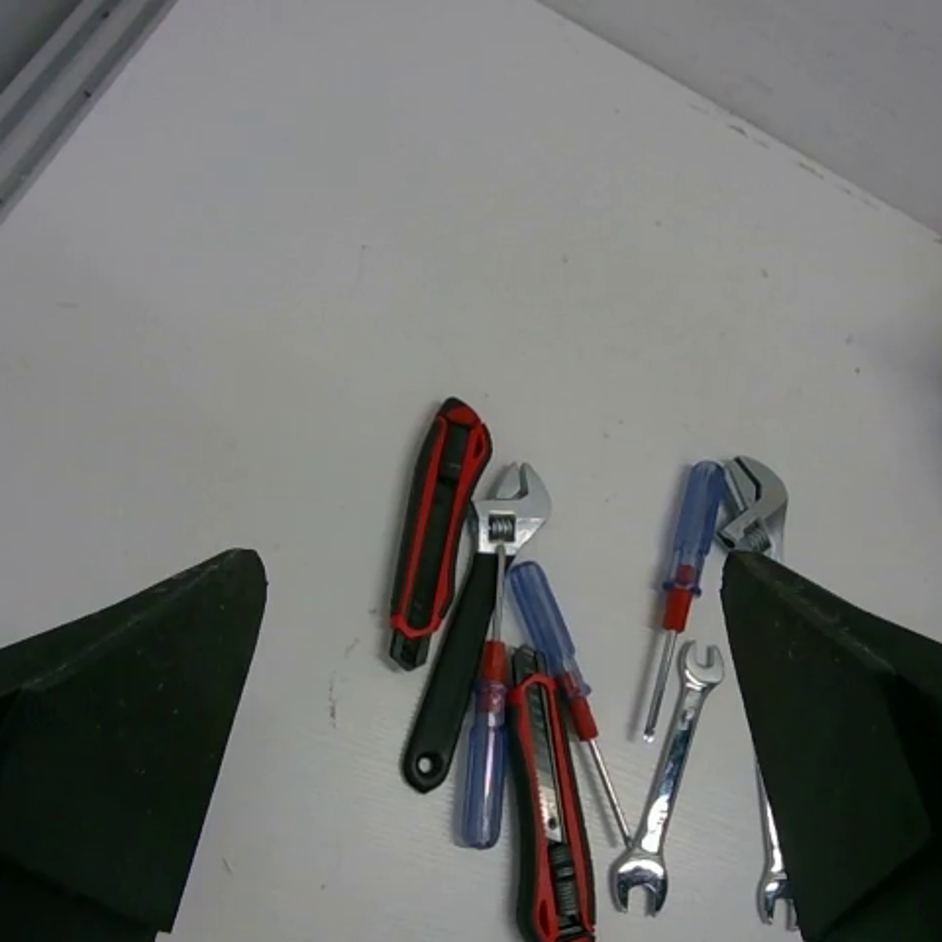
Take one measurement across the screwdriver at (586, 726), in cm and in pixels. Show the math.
Real size ≈ 15.7 cm
Edges: (519, 563), (629, 830)
Size in pixels = √((629 − 519)² + (830 − 563)²) = 289 px
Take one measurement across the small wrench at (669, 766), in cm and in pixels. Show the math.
Real size ≈ 12.8 cm
Edges: (639, 885), (697, 661)
Size in pixels = √((697 − 639)² + (885 − 661)²) = 231 px
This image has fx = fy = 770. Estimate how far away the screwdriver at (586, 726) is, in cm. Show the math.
Depth = focal length × real size / size in pixels = 770 × 15.7 / 289 = 41.8 cm
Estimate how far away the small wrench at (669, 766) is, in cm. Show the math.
Depth = focal length × real size / size in pixels = 770 × 12.8 / 231 = 42.7 cm
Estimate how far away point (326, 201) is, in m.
0.483
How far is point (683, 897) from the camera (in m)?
0.413
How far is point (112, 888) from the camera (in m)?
0.096
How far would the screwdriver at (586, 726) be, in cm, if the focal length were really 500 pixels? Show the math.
Depth = focal length × real size / size in pixels = 500 × 15.7 / 289 = 27.2 cm
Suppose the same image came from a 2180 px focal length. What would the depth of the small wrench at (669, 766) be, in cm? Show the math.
Depth = focal length × real size / size in pixels = 2180 × 12.8 / 231 = 120.8 cm
